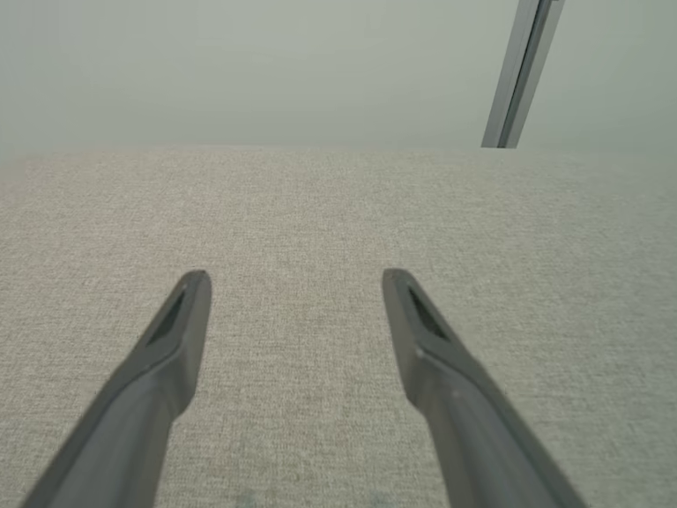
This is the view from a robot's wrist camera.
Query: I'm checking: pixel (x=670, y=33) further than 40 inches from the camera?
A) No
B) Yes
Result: A
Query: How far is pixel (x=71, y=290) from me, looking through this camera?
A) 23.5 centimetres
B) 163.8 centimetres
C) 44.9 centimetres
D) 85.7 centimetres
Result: A
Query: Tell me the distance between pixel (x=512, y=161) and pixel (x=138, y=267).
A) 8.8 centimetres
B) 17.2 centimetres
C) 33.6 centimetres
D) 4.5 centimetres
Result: C
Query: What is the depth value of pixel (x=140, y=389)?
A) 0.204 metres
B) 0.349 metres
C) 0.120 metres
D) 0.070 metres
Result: D
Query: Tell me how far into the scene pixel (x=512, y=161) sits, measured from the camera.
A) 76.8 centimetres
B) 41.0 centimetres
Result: B
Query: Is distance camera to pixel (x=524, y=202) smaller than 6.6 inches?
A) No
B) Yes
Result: A
